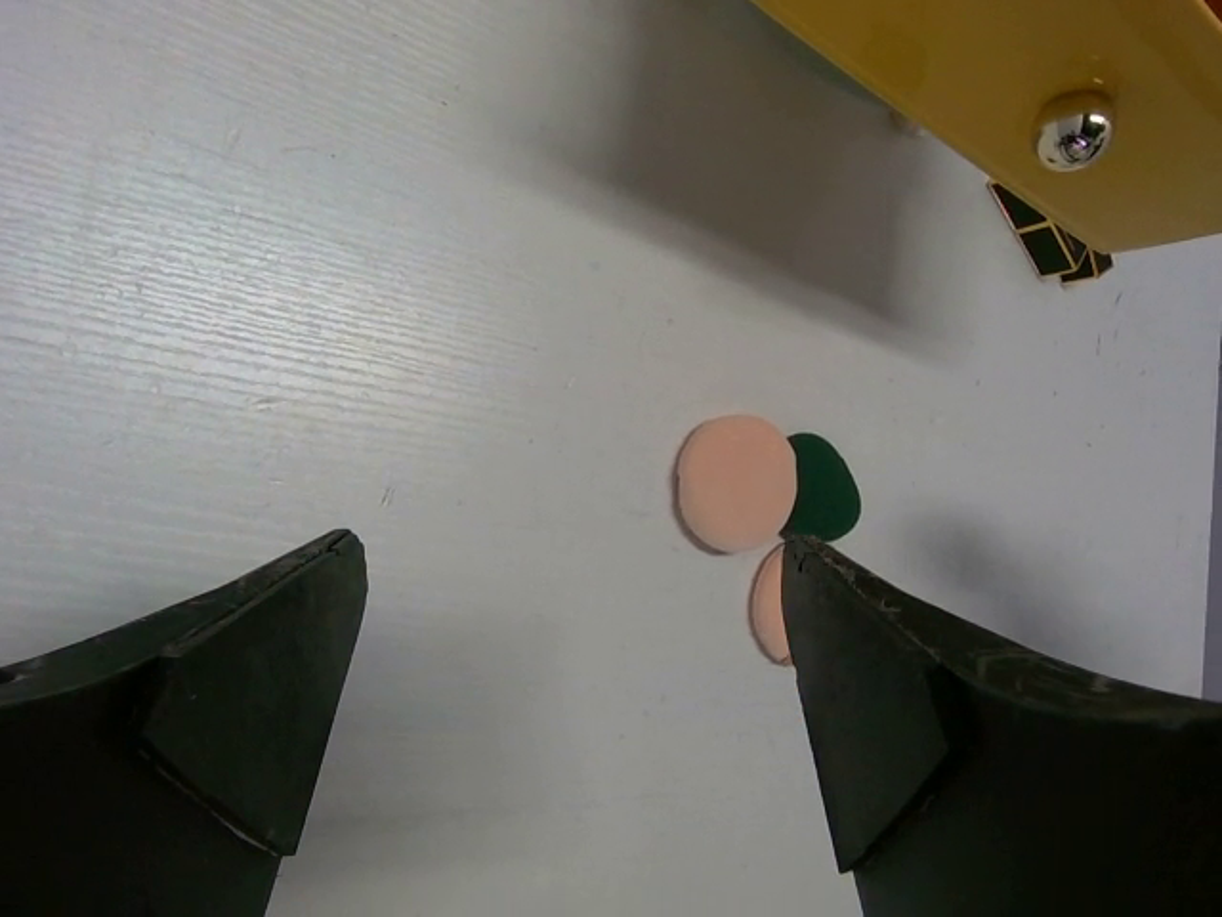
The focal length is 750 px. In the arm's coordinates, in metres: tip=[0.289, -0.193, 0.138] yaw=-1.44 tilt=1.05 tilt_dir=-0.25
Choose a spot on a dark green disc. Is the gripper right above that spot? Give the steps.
Dark green disc: pixel (825, 514)
Spot straight below the gripper: (379, 530)
Offset right in the image ≈ 0.203 m
Offset up in the image ≈ 0.005 m
Image right, in the arm's axes = (cos(yaw), sin(yaw)) = (cos(-1.44), sin(-1.44)) = (0.130, -0.991)
Image up, in the arm's axes = (-sin(yaw), cos(yaw)) = (0.991, 0.130)
Move = offset right × image right + offset up × image up = 0.203 × (0.130, -0.991) + 0.005 × (0.991, 0.130) = (0.031, -0.201) m
New position = tip + move = (0.289, -0.193) + (0.031, -0.201) = (0.320, -0.394) m
Length of the move = √(0.031² + (-0.201)²) = 0.203 m
Lined up (within 0.02 m)? 0.203 ≥ 0.02, so no
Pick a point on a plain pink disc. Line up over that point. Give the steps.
Plain pink disc: pixel (736, 467)
Spot straight below the gripper: (379, 530)
Offset right in the image ≈ 0.148 m
Offset up in the image ≈ 0.025 m
Image right, in the arm's axes = (cos(yaw), sin(yaw)) = (cos(-1.44), sin(-1.44)) = (0.130, -0.991)
Image up, in the arm's axes = (-sin(yaw), cos(yaw)) = (0.991, 0.130)
Move = offset right × image right + offset up × image up = 0.148 × (0.130, -0.991) + 0.025 × (0.991, 0.130) = (0.044, -0.143) m
New position = tip + move = (0.289, -0.193) + (0.044, -0.143) = (0.333, -0.336) m
Length of the move = √(0.044² + (-0.143)²) = 0.150 m
Already lined up (within 0.02 m)? 0.150 ≥ 0.02, so no
